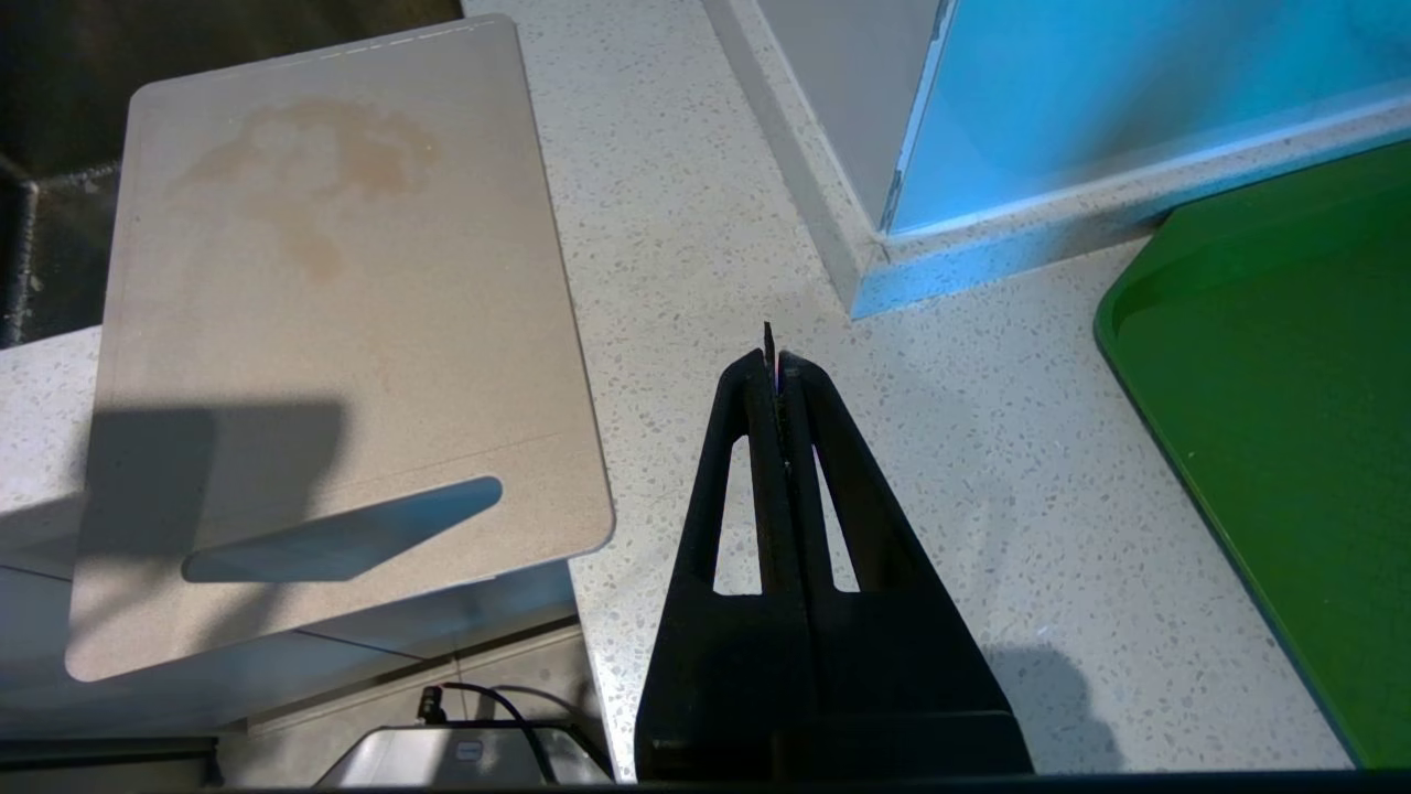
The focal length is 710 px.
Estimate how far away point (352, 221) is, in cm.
41.5
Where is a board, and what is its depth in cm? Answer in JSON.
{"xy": [332, 332], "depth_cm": 38.5}
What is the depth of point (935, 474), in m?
0.343
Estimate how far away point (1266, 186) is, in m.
0.369
